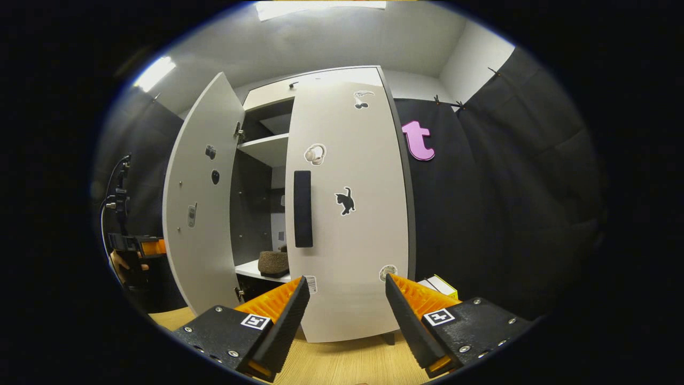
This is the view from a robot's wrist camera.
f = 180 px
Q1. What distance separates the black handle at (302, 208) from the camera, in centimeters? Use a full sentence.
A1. The camera sees the black handle at (302, 208) at a depth of 35 centimeters.

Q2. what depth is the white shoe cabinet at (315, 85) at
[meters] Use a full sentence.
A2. The distance from the camera to the white shoe cabinet at (315, 85) is 0.46 meters.

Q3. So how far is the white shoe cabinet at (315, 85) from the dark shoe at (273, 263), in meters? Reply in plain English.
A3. Straight-line distance, the white shoe cabinet at (315, 85) to the dark shoe at (273, 263): 0.64 meters.

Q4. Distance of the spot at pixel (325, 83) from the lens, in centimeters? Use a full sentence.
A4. The camera sees the spot at pixel (325, 83) at a depth of 46 centimeters.

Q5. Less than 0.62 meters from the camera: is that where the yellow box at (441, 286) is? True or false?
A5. true

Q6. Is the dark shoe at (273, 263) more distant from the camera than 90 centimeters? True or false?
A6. false

